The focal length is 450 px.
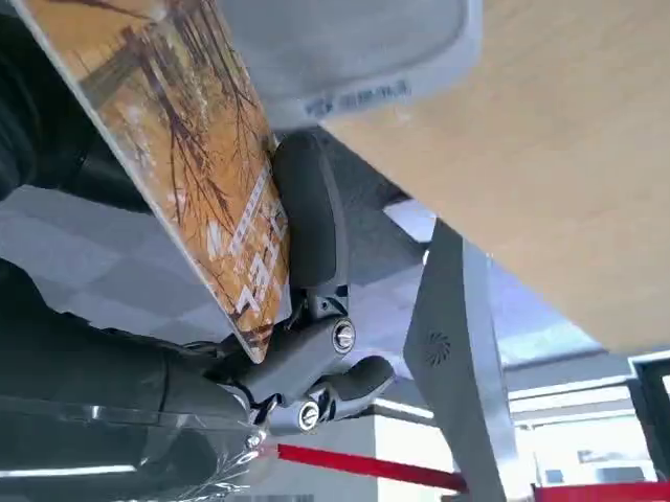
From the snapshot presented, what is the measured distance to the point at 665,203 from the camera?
0.854 ft

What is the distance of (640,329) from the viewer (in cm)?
43.4

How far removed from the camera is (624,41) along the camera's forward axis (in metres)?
0.172

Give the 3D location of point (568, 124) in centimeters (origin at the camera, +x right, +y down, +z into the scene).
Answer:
(10.4, -5.6, 20.7)

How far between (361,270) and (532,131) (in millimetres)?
1715

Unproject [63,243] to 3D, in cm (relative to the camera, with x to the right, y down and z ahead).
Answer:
(-104.3, -3.0, 167.2)

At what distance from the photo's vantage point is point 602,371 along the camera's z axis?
3.004 m

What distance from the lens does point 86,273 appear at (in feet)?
6.161

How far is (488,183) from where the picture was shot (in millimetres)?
240

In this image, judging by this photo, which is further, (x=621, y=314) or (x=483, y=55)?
(x=621, y=314)

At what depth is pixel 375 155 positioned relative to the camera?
21.8 centimetres

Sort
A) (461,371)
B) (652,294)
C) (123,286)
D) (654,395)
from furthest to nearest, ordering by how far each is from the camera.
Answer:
(654,395), (123,286), (461,371), (652,294)

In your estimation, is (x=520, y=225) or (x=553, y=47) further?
(x=520, y=225)

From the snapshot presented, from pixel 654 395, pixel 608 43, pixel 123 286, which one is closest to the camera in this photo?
pixel 608 43

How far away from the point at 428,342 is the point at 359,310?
1052mm

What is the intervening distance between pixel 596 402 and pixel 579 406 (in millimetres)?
117

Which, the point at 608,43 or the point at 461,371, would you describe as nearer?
the point at 608,43

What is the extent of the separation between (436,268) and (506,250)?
1036 mm

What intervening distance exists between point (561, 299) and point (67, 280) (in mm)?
2063

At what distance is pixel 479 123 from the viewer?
0.204 m

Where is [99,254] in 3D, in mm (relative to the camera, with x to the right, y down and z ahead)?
(-939, 14, 1750)

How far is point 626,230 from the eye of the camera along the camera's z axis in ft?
0.933

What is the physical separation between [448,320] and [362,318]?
1187 mm
